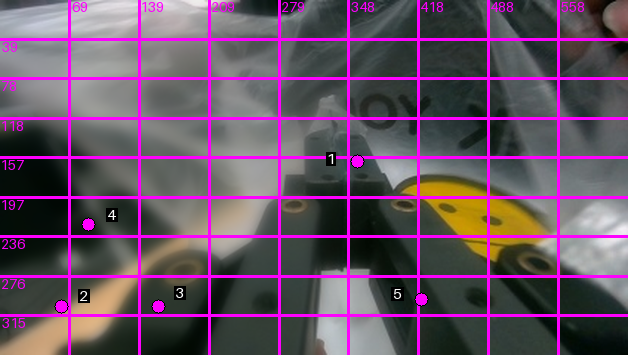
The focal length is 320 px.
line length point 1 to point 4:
1.79 metres.
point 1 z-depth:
0.10 metres.
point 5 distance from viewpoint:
0.06 metres.
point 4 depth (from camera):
1.51 metres.
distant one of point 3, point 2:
Point 2.
